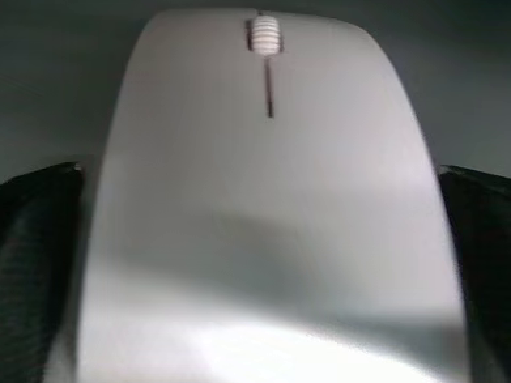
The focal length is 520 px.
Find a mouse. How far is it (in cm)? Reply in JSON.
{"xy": [271, 290], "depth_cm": 6.9}
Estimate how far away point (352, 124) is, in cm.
9.0
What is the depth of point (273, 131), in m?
0.09
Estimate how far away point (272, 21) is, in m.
0.10
